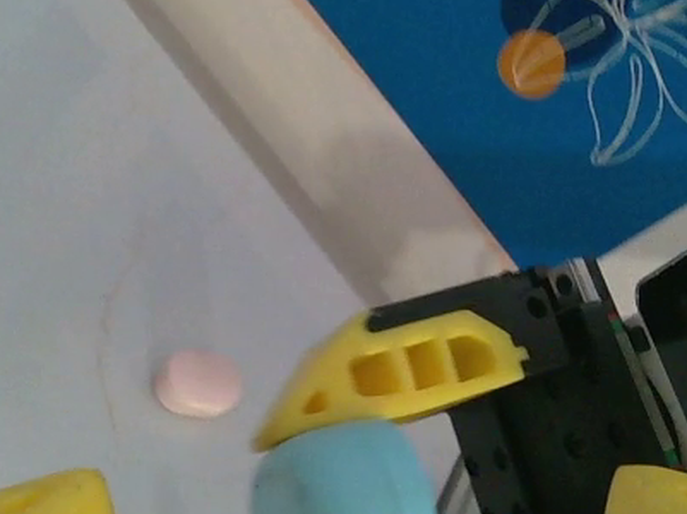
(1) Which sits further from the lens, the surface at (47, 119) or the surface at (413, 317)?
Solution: The surface at (47, 119) is farther.
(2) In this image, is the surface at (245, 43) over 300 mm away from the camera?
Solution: Yes.
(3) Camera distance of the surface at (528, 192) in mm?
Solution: The depth is 662 mm.
